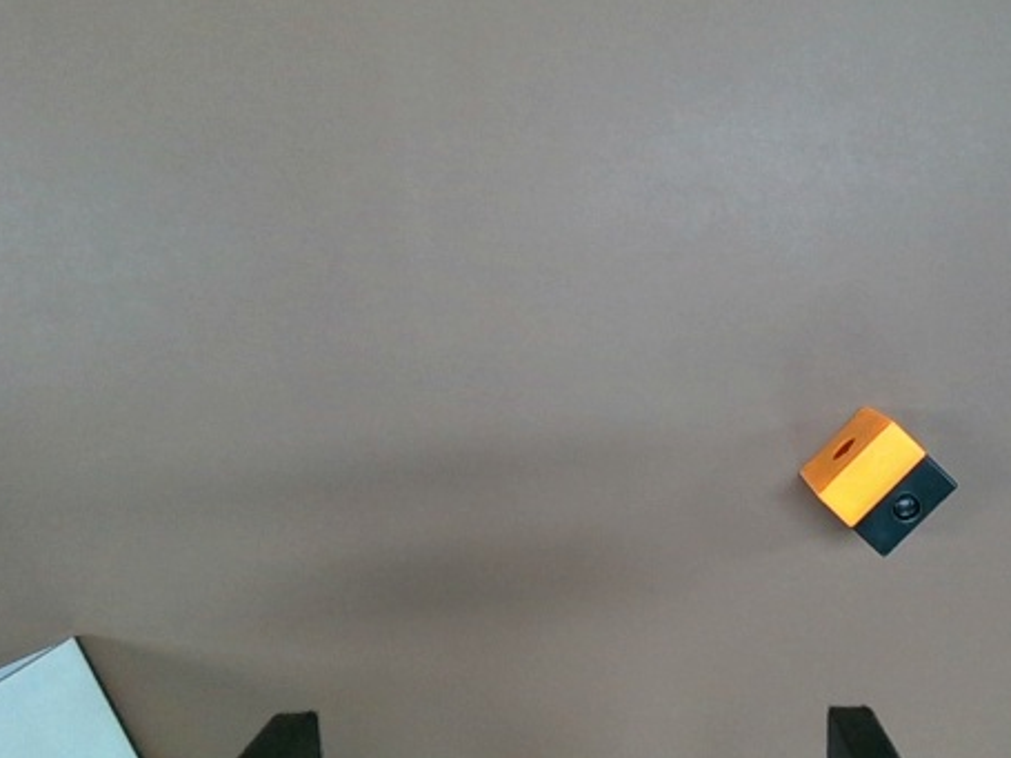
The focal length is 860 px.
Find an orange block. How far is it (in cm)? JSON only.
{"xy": [872, 454], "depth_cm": 57.4}
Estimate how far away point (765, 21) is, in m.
0.605
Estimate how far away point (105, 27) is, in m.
0.613
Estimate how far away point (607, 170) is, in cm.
62.2
